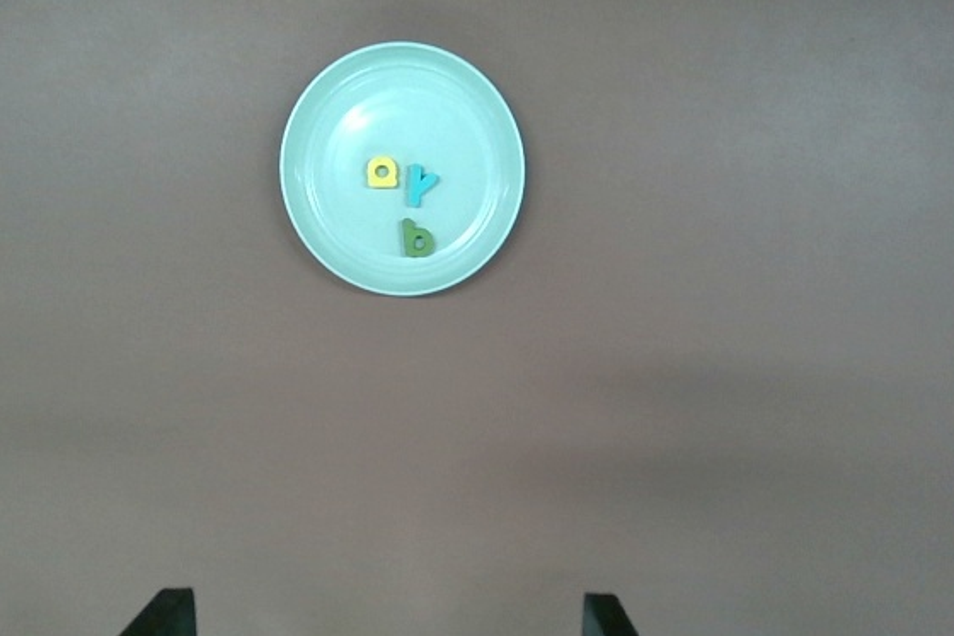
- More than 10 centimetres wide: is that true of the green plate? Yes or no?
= yes
